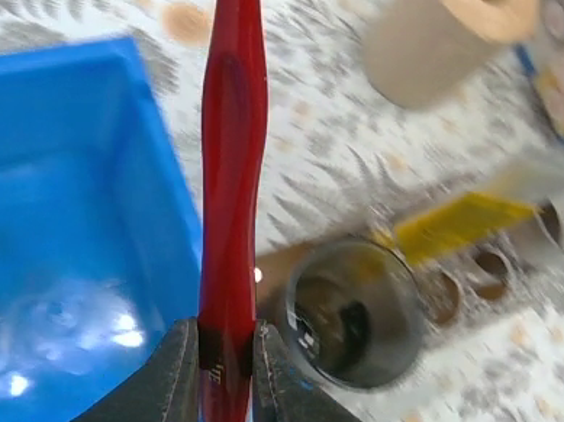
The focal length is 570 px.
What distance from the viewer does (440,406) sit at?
17.90 inches

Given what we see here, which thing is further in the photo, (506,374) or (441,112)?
(441,112)

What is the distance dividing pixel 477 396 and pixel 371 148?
0.228 m

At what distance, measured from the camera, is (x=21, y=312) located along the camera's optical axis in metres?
0.352

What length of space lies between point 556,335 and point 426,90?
25.0 cm

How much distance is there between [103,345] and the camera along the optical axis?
1.199 ft

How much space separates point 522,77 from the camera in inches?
24.54

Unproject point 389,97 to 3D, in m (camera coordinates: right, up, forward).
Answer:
(0.096, 0.101, 0.537)

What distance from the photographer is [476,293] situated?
0.372 metres

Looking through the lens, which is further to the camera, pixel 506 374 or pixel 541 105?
pixel 541 105

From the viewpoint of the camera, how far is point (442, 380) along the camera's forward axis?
46.4cm

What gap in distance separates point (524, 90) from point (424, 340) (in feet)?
1.333

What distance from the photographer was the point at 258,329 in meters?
0.131

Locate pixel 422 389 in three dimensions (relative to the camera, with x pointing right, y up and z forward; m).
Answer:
(0.112, -0.143, 0.454)

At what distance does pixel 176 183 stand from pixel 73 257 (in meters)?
0.120

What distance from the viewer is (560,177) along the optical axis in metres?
0.320

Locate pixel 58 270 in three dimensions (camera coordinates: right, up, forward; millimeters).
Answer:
(-151, -40, 370)

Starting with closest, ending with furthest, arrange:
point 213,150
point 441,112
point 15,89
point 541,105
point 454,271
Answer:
1. point 213,150
2. point 15,89
3. point 454,271
4. point 441,112
5. point 541,105

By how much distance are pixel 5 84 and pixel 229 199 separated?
23.3cm

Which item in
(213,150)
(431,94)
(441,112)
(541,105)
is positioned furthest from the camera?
(541,105)

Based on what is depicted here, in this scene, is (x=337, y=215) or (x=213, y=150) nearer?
(x=213, y=150)

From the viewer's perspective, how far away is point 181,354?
4.34 inches

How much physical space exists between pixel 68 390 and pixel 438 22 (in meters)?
0.380
